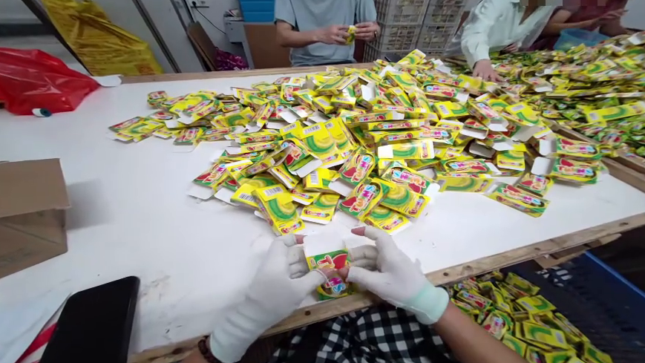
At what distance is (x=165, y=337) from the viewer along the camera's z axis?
305 millimetres

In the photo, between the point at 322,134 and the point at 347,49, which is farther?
the point at 347,49

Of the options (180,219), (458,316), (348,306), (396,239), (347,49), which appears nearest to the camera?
(458,316)

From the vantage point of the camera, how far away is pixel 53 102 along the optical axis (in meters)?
0.79

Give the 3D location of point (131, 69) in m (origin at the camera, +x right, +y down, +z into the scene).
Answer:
(-1.494, -1.163, 1.986)

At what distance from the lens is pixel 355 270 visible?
11.57 inches

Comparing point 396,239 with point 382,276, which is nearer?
point 382,276

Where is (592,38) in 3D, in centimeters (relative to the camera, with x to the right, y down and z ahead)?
(158.0, -110.9, 131.3)

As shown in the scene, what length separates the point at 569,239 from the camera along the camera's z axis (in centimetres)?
37.3

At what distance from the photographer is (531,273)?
86.5cm

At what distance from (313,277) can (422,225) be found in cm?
23.6

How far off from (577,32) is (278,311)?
7.052ft

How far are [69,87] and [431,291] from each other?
123.0 centimetres

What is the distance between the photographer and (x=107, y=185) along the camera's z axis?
1.739 ft

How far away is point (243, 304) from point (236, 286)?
0.10m

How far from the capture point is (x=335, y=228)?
43.1 centimetres

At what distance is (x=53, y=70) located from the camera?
2.582 ft

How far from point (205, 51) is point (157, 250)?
248.7cm

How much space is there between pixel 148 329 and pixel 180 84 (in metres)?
1.05

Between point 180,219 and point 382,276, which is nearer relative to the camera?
point 382,276

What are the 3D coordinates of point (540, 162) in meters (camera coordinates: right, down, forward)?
(0.503, -0.059, 0.515)

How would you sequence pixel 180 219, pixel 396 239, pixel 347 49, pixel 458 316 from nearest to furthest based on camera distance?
1. pixel 458 316
2. pixel 396 239
3. pixel 180 219
4. pixel 347 49

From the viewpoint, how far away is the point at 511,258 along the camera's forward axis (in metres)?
0.35
